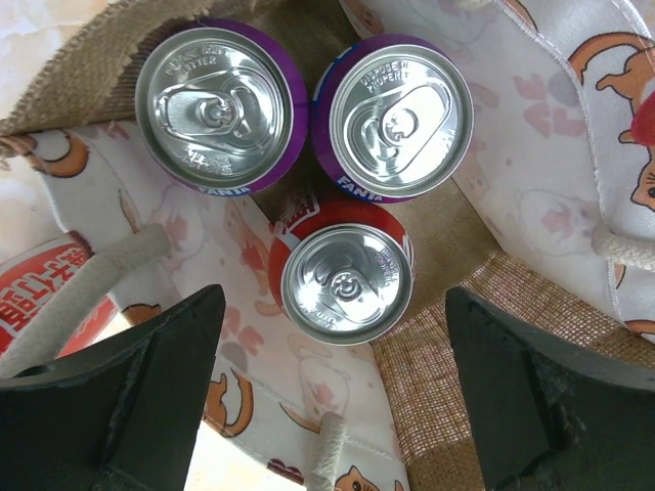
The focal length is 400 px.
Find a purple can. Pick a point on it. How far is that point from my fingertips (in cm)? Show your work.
Where the fingertips would meet: at (335, 297), depth ~ 14.9 cm
Purple can: at (221, 96), depth ~ 13.2 cm
Ahead = object depth - fingertip depth = 13.2 - 14.9 = -1.7 cm
Right of the fingertips ~ -3.8 cm
Down from the fingertips ~ -6.9 cm
Total distance = sqrt(ahead**2 + right**2 + down**2) = sqrt((-1.7)**2 + (-3.8)**2 + (-6.9)**2) = 8.1 cm
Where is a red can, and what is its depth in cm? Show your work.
Position in the image: (342, 253)
Edge pixels: (322, 341), (359, 200)
Apparent span = sqrt((359 - 322)**2 + (341 - 200)**2) = 146 px
Real span ~ 6.1 cm
Depth = focal length * real span / apparent span = 400 * 6.1 / 146 = 16.7 cm
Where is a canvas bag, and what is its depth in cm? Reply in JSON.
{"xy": [457, 251], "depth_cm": 28.0}
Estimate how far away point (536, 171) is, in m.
0.177
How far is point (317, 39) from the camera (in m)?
0.233
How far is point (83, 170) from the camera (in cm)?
11.9
